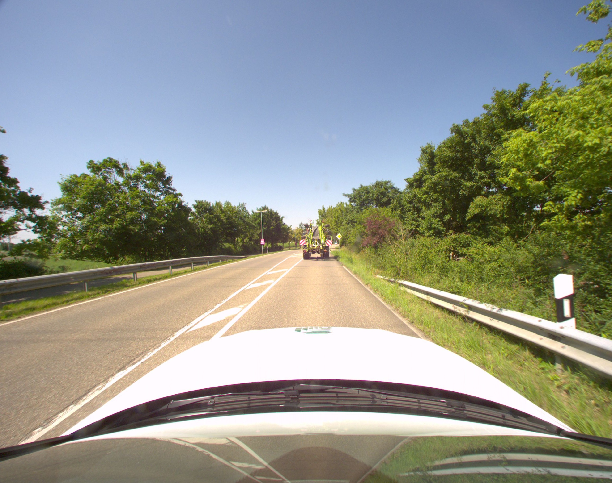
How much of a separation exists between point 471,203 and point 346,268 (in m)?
6.39

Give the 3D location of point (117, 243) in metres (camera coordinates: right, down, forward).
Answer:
(-13.57, 0.22, 16.17)

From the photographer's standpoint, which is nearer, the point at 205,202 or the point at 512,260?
the point at 512,260

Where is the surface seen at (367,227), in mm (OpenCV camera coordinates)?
(4260, -959, 17117)

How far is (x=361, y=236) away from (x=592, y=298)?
1650 cm

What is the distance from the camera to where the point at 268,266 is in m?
14.4

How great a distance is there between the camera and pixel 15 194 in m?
10.8

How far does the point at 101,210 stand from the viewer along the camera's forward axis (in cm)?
1632

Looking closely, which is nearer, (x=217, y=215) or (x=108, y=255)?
(x=108, y=255)

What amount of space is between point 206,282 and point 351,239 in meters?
15.5

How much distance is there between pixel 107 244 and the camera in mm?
15727

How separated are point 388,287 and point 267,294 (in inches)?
134

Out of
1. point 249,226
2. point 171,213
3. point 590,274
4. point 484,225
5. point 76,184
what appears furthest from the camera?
point 249,226

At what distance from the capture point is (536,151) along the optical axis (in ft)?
11.5

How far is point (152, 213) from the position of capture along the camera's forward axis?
22.0 meters

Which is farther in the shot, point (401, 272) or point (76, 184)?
point (76, 184)

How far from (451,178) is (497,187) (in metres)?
1.75

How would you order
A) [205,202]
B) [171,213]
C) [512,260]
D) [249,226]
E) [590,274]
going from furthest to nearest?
[249,226], [205,202], [171,213], [512,260], [590,274]

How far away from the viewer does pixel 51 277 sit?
5.95 metres

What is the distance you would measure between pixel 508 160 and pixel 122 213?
2074 cm

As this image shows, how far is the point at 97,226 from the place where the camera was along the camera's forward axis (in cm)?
1556

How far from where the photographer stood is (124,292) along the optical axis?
7401 mm

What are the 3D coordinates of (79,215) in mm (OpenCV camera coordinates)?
(-16593, -1737, 16495)
